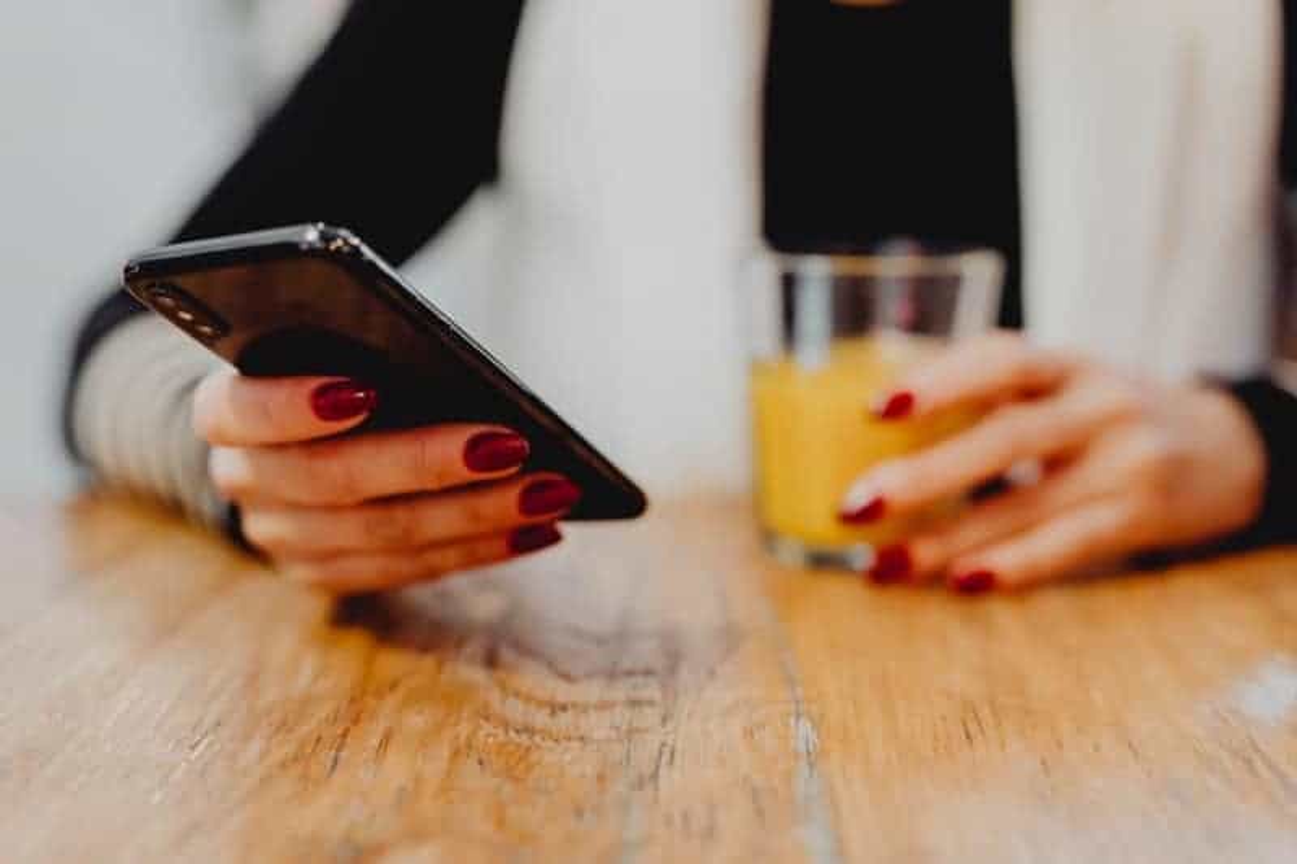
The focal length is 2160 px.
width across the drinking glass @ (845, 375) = 7 cm
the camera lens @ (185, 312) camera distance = 53 cm
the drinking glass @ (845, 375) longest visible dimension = 10 cm
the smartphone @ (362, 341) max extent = 13 cm
